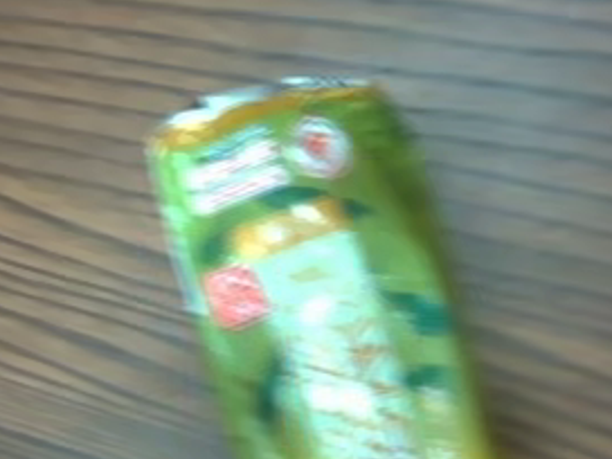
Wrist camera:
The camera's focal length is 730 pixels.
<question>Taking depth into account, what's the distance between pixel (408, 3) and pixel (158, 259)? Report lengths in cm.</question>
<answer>10.0</answer>
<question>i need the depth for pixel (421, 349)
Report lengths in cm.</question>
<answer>15.5</answer>
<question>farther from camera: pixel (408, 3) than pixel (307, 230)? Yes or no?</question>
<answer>yes</answer>
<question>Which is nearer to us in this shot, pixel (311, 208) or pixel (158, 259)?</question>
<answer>pixel (311, 208)</answer>
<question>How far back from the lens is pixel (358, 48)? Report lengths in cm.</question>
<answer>20.5</answer>
